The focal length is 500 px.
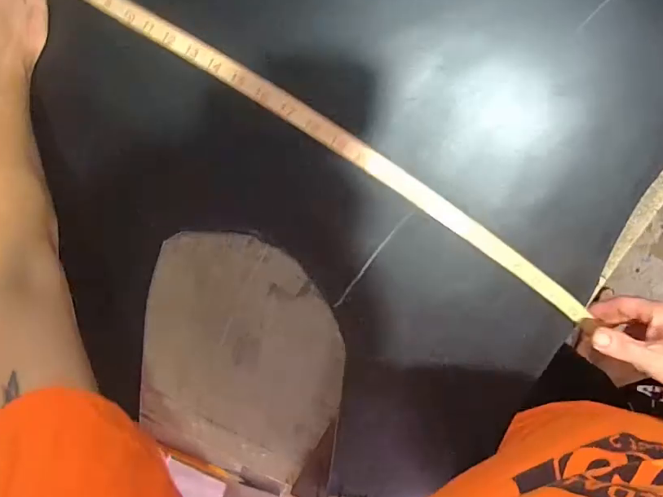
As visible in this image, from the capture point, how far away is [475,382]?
441 millimetres

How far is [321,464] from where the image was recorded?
0.48 m

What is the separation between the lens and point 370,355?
44.5 centimetres

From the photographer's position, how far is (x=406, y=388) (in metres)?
0.45

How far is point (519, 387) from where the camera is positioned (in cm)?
44.1

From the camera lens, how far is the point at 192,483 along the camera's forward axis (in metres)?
0.52

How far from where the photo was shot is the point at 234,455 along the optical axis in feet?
1.60

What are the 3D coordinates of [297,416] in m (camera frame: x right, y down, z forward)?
(-0.038, 0.158, 0.466)

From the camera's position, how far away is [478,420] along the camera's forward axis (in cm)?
45.1

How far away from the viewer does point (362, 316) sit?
0.44 meters
